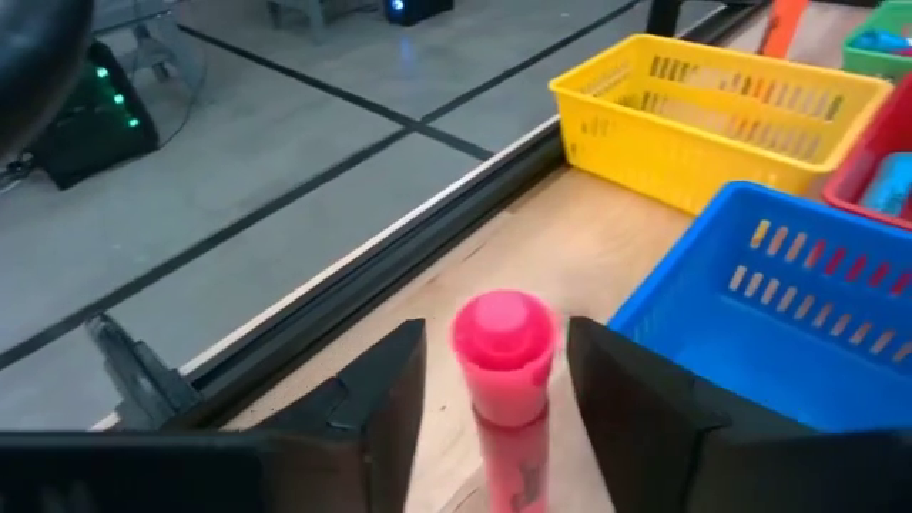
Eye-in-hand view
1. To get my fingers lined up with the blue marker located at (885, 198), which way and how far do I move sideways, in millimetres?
right 212
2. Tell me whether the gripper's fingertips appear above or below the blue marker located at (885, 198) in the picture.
below
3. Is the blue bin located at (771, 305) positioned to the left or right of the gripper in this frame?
right
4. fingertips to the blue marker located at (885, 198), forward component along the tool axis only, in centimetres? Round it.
14
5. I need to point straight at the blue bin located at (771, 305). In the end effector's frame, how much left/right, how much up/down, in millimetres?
right 131 and down 34
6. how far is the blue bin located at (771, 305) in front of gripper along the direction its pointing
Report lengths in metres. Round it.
0.09
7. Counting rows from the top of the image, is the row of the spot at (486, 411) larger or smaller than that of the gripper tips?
larger
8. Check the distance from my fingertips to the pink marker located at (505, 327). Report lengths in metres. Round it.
0.03
